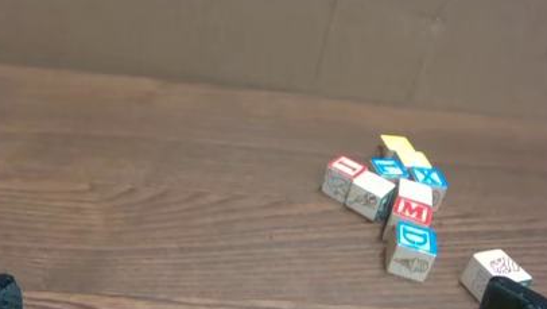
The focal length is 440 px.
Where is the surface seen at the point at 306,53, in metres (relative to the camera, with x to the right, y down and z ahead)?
(0.045, -0.141, 0.612)

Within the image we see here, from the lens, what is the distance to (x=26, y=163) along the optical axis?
389 mm

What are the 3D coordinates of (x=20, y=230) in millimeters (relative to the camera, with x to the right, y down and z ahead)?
(-191, 57, 318)

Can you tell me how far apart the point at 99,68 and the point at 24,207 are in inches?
12.06

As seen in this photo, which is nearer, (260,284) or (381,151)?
(260,284)

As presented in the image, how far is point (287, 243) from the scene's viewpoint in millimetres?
358

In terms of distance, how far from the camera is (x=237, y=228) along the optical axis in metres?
0.364

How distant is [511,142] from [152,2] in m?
0.511

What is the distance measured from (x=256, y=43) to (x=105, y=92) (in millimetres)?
211

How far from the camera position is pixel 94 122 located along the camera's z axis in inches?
18.69

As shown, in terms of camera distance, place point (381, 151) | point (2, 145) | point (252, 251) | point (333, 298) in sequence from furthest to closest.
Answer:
point (381, 151) → point (2, 145) → point (252, 251) → point (333, 298)

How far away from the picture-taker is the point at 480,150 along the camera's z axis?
570mm

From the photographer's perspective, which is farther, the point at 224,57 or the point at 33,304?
the point at 224,57

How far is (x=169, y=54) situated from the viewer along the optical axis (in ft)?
1.951

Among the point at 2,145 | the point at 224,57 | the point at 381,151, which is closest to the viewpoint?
the point at 2,145

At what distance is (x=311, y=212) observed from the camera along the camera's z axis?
40.0 cm

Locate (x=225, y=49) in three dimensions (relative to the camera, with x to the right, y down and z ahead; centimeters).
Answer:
(-6.7, -14.5, 59.9)

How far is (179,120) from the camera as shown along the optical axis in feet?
1.662

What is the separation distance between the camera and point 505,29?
0.624 m

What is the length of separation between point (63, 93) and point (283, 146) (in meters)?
0.278

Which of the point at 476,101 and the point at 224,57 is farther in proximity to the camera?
the point at 476,101

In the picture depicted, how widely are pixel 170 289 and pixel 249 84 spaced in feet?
1.261

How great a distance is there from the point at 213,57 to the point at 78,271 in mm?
379
